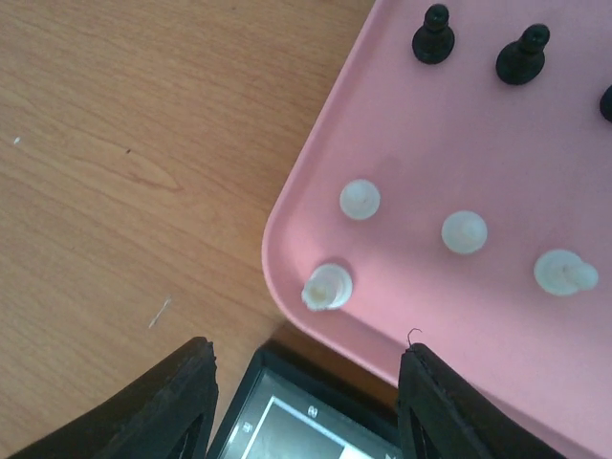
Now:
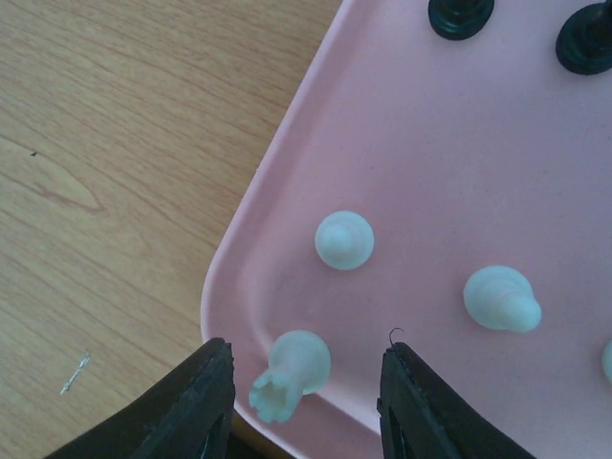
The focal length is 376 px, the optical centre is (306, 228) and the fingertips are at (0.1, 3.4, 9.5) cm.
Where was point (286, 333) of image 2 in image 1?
[320, 266]
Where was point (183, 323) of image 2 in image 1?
[243, 268]
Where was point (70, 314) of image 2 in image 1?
[156, 267]
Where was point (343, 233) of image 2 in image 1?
[359, 193]
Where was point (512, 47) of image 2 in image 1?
[468, 68]
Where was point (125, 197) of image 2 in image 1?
[199, 179]
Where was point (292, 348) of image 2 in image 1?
[324, 276]
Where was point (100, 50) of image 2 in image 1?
[179, 75]
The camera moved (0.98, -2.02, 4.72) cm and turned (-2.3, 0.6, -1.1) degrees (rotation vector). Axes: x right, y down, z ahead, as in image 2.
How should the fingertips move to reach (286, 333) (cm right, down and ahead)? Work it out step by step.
In image 1: (320, 266)
Lens distortion: small
Without the rotation = (320, 266) rotated by (2.3, -0.6, 1.1) degrees = (315, 251)
Disparity in y = 251 - 333 = -82 px
Pixels from centre = 251 - 228 = 23 px
Depth = (focal length × move down - pixels from centre × move ahead) / disparity = (376 × (-2.02) - 23 × 4.72) / (-82) = (-759.52 - 108.56) / (-82) = -868.08 / (-82) = 10.6 cm
Right of the camera = (x - centre x) × depth / focal length = (286 - 306) × 10.6 / 376 = -0.6 cm
Down from the camera = (y - centre y) × depth / focal length = (333 - 228) × 10.6 / 376 = 3.0 cm
From the fingertips = (right, down, depth) - fingertips = (-0.6, 3.0, 10.6) - (0.1, 3.4, 9.5) = (-0.7, -0.4, 1.1) cm
Between the fingers? maybe
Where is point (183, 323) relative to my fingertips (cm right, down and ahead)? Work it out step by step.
In image 1: (243, 268)
Lens distortion: small
Without the rotation = (243, 268) rotated by (2.3, -0.6, 1.1) degrees = (239, 252)
Disparity in y = 252 - 323 = -71 px
Pixels from centre = 252 - 228 = 24 px
Depth = (focal length × move down - pixels from centre × move ahead) / disparity = (376 × (-2.02) - 24 × 4.72) / (-71) = (-759.52 - 113.28) / (-71) = -872.8 / (-71) = 12.3 cm
Right of the camera = (x - centre x) × depth / focal length = (183 - 306) × 12.3 / 376 = -4.0 cm
Down from the camera = (y - centre y) × depth / focal length = (323 - 228) × 12.3 / 376 = 3.1 cm
From the fingertips = (right, down, depth) - fingertips = (-4.0, 3.1, 12.3) - (0.1, 3.4, 9.5) = (-4.1, -0.3, 2.8) cm
Between the fingers? no
